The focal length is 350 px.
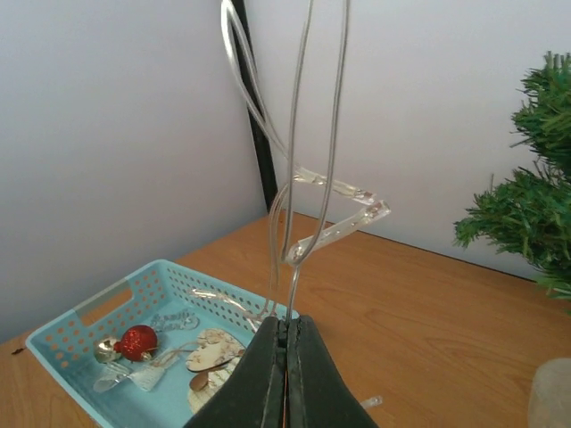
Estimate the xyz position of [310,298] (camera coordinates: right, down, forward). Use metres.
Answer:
(0.041, 0.139, 0.564)

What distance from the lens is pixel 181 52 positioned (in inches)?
28.76

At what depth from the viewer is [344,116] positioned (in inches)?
27.12

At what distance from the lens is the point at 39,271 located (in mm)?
630

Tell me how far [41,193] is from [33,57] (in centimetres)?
22.7

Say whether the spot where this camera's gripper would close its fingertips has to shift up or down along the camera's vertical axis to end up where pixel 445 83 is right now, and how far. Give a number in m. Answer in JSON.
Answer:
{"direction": "up", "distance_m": 0.229}

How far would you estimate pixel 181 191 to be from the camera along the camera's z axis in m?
0.79

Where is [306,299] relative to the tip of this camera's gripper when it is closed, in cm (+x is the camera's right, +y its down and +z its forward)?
(3.3, 10.7, 46.7)

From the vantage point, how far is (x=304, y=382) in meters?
0.06

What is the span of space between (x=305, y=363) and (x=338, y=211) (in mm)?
745

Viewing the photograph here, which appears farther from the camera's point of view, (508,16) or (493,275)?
(493,275)

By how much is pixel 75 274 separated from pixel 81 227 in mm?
92

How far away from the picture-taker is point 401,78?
57.5 cm

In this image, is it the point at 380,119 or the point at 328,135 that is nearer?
the point at 380,119

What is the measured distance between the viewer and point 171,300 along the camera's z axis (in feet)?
1.93

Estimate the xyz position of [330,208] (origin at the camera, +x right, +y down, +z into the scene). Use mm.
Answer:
(106, -10, 818)

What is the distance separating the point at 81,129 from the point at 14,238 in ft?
0.72

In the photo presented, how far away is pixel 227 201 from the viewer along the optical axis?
34.66 inches

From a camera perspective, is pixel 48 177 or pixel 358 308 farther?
pixel 48 177

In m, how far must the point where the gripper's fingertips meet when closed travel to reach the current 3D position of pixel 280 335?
0.01

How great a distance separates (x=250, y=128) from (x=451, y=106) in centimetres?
49.6

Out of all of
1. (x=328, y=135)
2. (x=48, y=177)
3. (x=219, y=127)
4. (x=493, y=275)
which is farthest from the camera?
(x=219, y=127)

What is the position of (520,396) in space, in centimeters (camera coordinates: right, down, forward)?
(24.7, 19.3, 36.2)

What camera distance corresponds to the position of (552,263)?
250 millimetres

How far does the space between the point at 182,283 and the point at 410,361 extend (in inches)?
13.74

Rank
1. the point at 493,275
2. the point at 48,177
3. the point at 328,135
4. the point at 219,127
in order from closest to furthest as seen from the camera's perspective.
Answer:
1. the point at 493,275
2. the point at 48,177
3. the point at 328,135
4. the point at 219,127

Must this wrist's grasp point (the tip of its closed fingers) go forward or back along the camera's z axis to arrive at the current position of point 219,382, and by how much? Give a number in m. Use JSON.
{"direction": "forward", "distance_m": 0.314}
